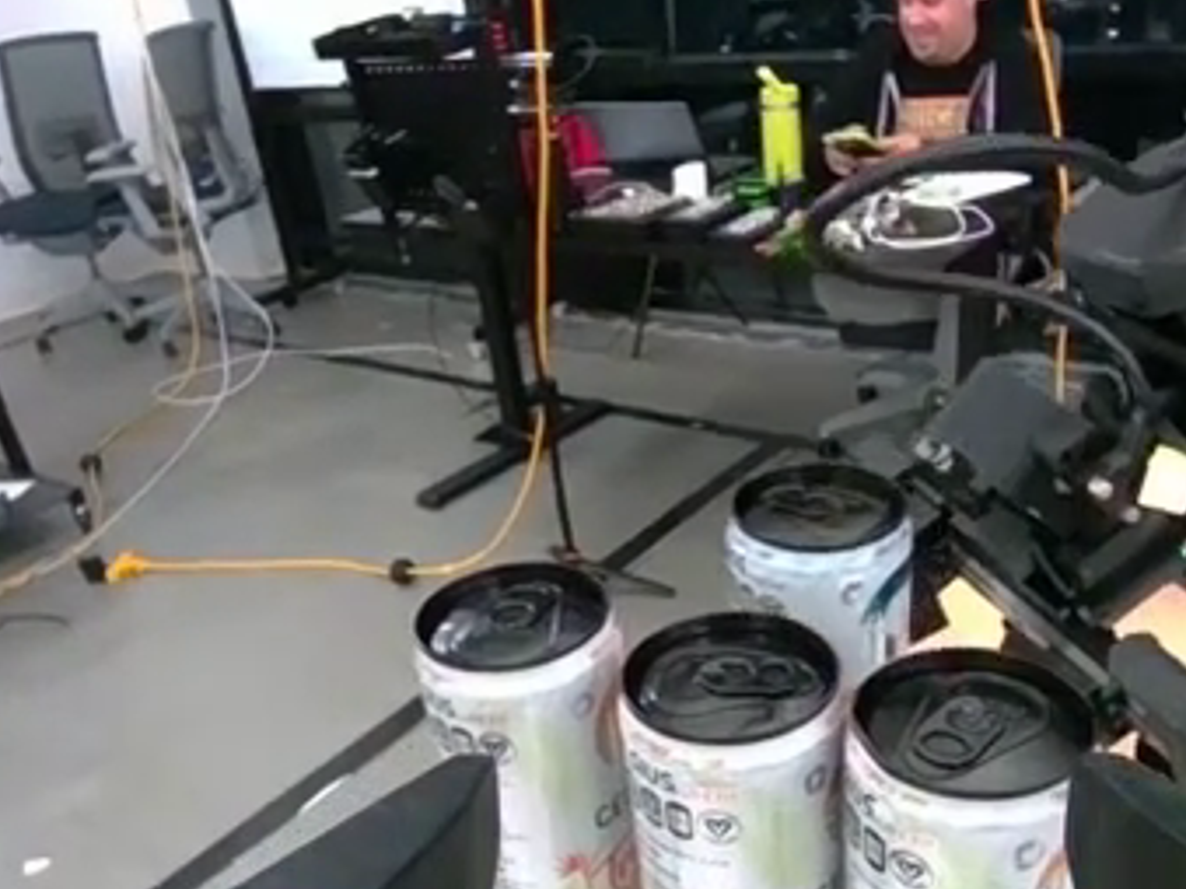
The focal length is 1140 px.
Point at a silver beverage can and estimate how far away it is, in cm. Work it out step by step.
Pixel: (820, 516)
Opposite edges: (732, 577), (907, 577)
Span in pixels = 907 - 732 = 175 px
Physical span ≈ 5.4 cm
Distance from the camera = focal length · physical span / span in pixels = 1140 · 5.4 / 175 = 35.2 cm
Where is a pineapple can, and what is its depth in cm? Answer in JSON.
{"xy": [967, 726], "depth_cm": 25.3}
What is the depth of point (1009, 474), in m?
0.375
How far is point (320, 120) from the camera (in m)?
4.184
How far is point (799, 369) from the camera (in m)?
3.605
